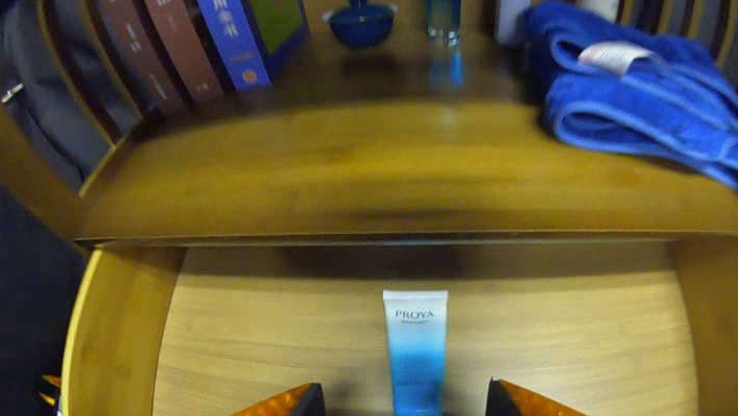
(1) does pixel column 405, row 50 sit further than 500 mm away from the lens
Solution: no
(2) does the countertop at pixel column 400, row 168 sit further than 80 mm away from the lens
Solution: yes
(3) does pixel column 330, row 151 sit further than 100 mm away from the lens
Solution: yes
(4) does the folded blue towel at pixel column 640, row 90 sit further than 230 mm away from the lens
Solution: no
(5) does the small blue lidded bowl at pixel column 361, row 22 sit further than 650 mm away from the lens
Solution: no
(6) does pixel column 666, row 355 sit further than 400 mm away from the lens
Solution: no
